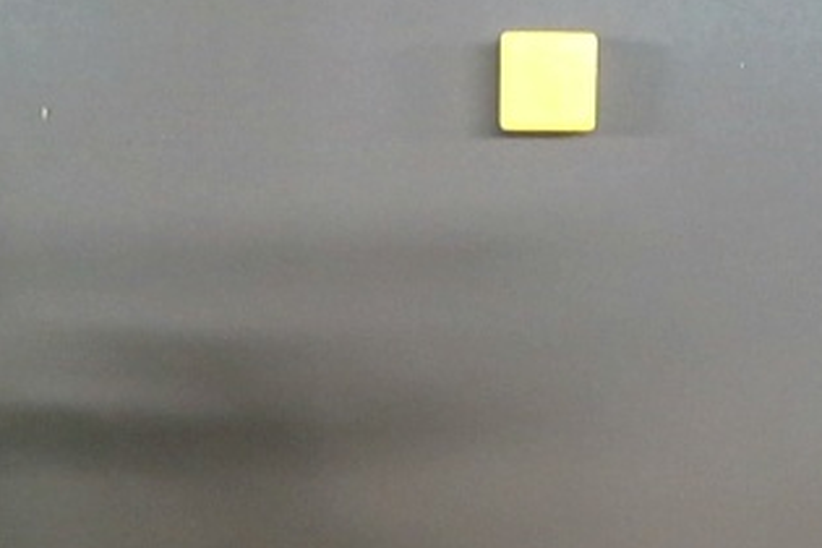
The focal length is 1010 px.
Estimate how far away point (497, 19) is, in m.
0.56
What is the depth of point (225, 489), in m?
0.64
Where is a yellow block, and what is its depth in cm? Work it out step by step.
Pixel: (549, 69)
Endpoints: (548, 32), (548, 131)
Size in the image = 131 - 32 = 99 px
True size ≈ 5.1 cm
Distance = focal length · true size / size in the image = 1010 · 5.1 / 99 = 52.0 cm
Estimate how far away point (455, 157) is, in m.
0.58
